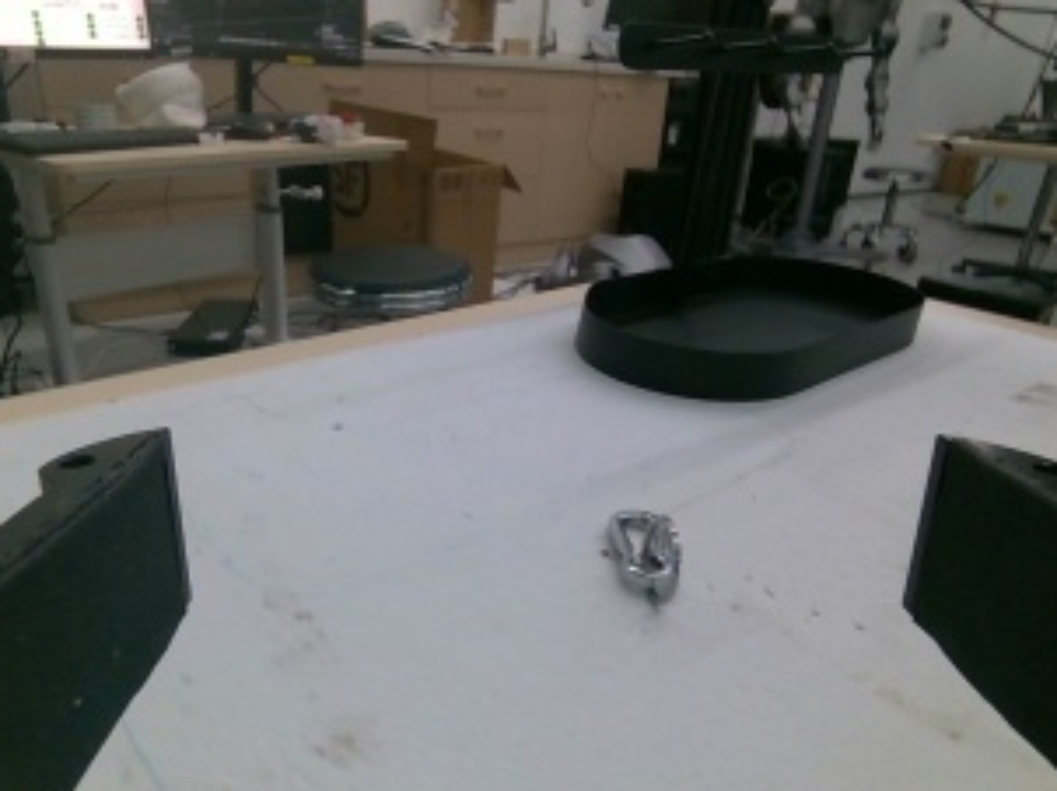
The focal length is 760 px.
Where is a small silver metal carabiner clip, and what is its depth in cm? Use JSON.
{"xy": [652, 561], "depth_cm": 27.4}
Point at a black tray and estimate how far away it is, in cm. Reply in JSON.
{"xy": [743, 327], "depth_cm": 55.1}
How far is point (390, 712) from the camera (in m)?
0.208
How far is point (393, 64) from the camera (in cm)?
259.8
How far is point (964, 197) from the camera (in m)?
4.739
